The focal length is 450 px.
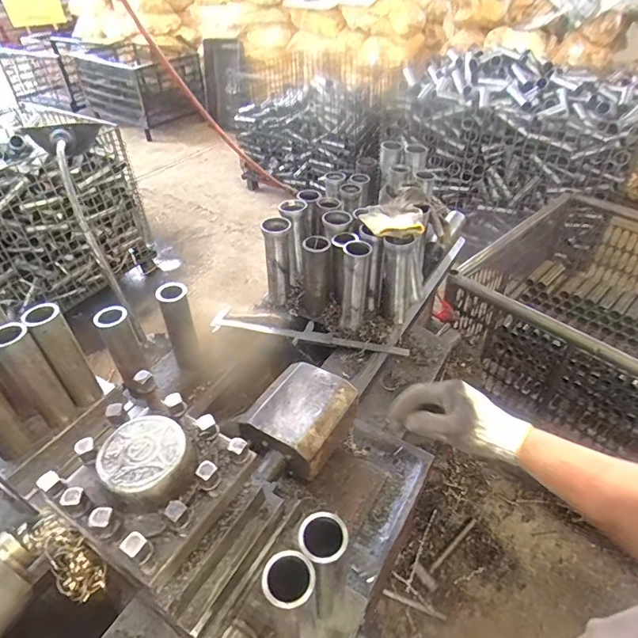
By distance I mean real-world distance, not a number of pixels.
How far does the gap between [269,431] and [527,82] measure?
224.5cm

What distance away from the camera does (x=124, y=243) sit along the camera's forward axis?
7.349 ft

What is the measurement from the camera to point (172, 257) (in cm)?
245.2

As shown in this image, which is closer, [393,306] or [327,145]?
[393,306]

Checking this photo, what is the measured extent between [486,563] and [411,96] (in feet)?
6.520

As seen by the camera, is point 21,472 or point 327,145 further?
point 327,145

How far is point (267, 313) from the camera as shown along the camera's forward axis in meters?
0.928

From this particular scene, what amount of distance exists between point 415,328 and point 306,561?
0.675 meters

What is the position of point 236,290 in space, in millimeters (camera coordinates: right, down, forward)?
(-421, -143, 2290)

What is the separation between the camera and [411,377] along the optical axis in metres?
0.923

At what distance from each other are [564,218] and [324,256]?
53.54 inches

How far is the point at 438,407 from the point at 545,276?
4.823 ft

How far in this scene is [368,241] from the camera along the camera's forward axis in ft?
2.753

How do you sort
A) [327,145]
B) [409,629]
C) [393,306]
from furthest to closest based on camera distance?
[327,145]
[409,629]
[393,306]

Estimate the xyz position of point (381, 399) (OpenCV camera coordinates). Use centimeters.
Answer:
(12.2, 15.5, 86.9)

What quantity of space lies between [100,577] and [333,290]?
1.991 ft

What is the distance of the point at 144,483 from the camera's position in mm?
407

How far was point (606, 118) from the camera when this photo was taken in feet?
7.195

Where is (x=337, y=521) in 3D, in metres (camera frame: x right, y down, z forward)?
(0.017, 0.189, 0.420)

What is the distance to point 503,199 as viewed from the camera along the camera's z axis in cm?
205.4

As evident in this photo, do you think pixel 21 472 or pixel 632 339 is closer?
pixel 21 472

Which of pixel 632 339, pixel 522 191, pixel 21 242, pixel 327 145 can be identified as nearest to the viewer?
pixel 632 339

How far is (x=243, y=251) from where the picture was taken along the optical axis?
2.837 meters
